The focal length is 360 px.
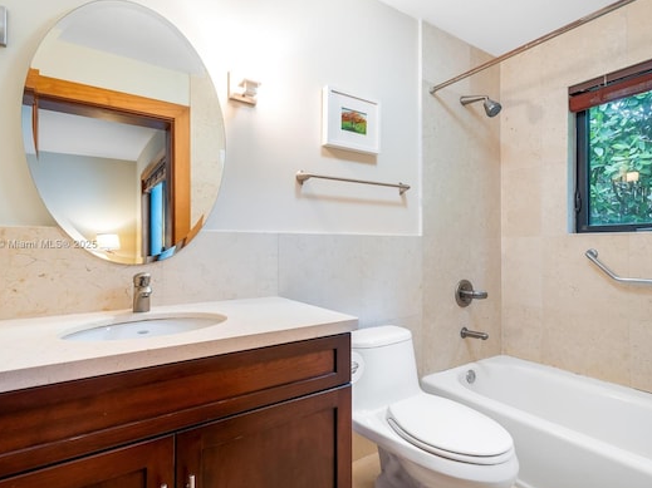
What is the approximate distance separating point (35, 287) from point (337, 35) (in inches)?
60.8

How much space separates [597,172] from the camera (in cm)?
199

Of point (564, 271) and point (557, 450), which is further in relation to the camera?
point (564, 271)

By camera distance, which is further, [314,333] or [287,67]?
[287,67]

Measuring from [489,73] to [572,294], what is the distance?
1.45 m

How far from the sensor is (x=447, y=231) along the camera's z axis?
2.05 m

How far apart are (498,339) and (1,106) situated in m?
2.60

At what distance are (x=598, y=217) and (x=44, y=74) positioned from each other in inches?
99.6

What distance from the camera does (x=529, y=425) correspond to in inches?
58.2

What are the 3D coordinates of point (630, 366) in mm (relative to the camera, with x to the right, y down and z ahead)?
(1522, 616, 1760)

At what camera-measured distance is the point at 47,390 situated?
671mm

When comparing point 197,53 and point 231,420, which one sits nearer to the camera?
point 231,420

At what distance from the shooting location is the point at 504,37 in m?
2.12

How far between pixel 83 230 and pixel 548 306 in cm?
231

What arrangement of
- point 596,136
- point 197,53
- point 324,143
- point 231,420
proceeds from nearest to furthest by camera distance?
point 231,420 < point 197,53 < point 324,143 < point 596,136

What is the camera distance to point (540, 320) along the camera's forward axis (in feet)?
6.99

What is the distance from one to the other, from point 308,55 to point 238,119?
472 mm

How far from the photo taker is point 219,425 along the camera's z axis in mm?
834

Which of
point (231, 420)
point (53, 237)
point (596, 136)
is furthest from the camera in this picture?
point (596, 136)

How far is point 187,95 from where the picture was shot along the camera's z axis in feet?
4.38

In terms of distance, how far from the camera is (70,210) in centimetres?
114

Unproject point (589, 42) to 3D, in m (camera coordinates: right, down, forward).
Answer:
(1.45, -1.11, 1.94)

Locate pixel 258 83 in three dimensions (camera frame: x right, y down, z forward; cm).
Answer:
(-26, -61, 139)
